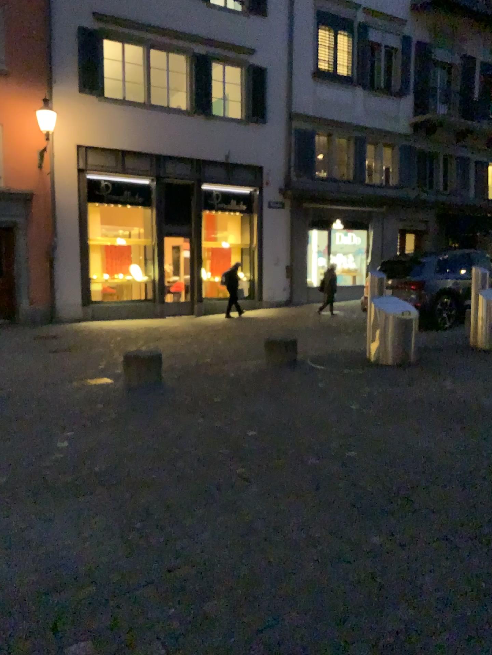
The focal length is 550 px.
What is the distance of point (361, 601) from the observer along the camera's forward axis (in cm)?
219

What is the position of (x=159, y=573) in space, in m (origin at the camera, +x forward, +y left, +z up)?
(2.44, 0.38, -1.12)

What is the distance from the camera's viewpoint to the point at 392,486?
3.37m

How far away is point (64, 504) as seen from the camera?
3.23 metres

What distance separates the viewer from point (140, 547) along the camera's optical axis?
2676 millimetres

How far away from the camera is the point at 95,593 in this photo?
2.29m

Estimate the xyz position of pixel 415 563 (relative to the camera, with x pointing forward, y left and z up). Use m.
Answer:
(2.47, -0.77, -1.09)

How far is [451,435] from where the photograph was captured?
14.1 feet

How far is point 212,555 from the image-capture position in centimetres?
258

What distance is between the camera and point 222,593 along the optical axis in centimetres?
227

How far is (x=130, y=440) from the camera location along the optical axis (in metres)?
4.54

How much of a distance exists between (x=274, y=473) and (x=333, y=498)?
571 millimetres

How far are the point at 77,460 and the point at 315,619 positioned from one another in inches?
97.0

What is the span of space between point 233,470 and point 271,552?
1.19 meters

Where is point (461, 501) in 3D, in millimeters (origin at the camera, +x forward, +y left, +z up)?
(3119, -1229, -1031)
